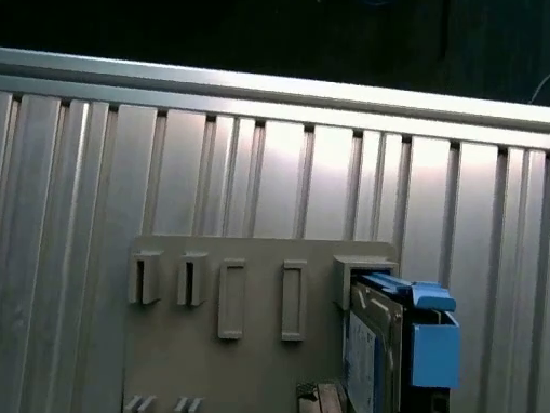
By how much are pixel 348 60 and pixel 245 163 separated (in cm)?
91.7

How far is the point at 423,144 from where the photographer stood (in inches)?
13.46

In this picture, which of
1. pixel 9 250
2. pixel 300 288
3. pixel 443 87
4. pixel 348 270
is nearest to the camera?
pixel 348 270

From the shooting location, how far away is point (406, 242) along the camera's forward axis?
0.336m

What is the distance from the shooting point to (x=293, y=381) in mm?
323

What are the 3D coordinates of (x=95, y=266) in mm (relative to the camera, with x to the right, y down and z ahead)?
(-141, 47, 339)

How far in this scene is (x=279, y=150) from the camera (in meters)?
0.344

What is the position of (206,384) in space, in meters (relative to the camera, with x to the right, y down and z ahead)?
(-0.052, 0.136, 0.325)

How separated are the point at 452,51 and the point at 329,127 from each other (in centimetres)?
99.1

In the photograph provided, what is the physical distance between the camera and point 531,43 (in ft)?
3.797

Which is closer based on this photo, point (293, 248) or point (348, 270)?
point (348, 270)

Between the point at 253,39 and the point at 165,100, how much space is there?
897mm

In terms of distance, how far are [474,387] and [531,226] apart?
137mm

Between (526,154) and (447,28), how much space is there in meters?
0.972

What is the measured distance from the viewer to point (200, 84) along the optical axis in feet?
1.138

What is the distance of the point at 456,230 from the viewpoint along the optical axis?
33.7 cm

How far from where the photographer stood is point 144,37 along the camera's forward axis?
1.174 m

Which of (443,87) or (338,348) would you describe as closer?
(338,348)

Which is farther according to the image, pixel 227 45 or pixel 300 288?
pixel 227 45

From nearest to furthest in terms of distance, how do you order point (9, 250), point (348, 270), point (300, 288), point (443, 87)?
point (348, 270) < point (300, 288) < point (9, 250) < point (443, 87)

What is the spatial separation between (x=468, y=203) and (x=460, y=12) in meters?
1.049

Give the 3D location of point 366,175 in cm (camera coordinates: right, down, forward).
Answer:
(7.4, -2.5, 34.1)

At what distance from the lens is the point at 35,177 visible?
0.344m
